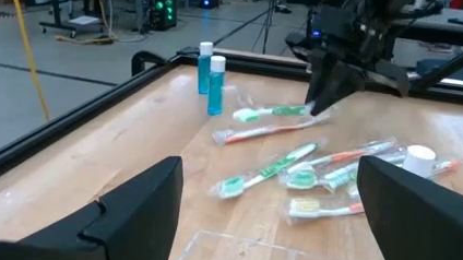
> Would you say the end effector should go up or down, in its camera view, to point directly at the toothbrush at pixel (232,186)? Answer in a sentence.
I'd say down.
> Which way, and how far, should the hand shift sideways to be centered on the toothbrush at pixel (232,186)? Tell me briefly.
Approximately 0.6 inches left.
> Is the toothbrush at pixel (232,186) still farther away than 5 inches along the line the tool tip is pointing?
Yes.
